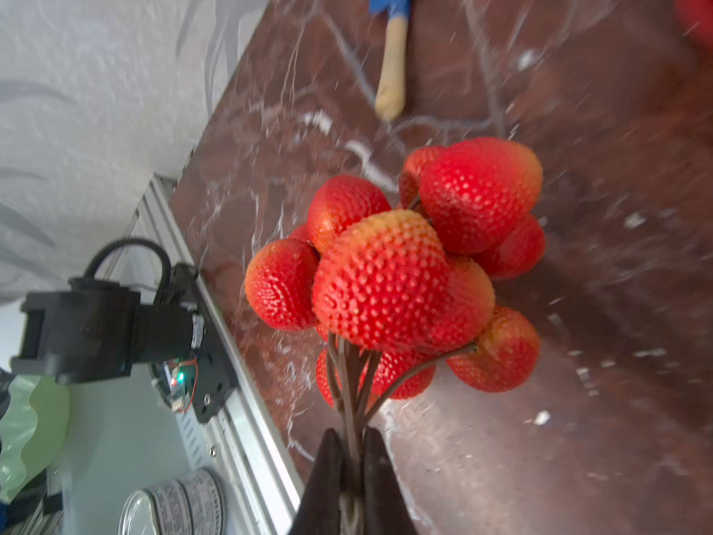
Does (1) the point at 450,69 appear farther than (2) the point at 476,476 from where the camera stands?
Yes

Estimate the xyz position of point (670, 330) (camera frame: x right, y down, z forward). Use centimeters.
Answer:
(15.6, 2.9, 15.5)

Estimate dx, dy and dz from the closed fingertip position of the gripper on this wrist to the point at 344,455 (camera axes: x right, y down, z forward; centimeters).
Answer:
(0.1, -0.3, -1.2)

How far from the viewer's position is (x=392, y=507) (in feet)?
0.21

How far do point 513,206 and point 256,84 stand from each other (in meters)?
0.41

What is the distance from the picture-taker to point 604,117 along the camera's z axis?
0.18 meters

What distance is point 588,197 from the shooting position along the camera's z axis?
18.2 cm

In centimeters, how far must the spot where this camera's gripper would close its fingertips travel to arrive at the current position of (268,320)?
4.8

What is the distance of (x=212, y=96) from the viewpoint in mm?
516

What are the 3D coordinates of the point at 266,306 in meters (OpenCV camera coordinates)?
(-0.033, 0.014, 0.109)

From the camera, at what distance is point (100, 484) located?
0.46 metres

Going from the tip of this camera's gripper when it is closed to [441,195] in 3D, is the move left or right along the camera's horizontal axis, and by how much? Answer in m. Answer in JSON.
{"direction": "right", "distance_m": 0.032}

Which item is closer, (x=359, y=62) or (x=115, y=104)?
(x=359, y=62)

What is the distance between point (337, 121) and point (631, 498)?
12.84 inches

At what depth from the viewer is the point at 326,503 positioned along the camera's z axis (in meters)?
0.06

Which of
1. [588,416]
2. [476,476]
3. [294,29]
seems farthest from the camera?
[294,29]

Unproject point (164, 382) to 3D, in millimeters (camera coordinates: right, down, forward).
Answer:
(-255, 142, 389)

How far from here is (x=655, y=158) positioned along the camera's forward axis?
6.64 inches

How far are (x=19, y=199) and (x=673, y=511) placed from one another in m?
0.76

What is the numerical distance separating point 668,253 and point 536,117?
10.5 centimetres

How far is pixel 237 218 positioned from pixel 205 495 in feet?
0.91

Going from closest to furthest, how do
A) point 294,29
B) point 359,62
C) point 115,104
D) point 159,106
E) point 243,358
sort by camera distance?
1. point 359,62
2. point 243,358
3. point 294,29
4. point 115,104
5. point 159,106

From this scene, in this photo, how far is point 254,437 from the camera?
294 mm

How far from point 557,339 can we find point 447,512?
0.12 metres

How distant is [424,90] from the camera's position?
0.834 ft

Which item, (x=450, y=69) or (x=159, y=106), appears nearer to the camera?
(x=450, y=69)

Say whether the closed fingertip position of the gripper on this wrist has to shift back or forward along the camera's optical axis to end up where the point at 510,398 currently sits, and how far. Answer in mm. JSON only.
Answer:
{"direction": "forward", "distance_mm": 92}
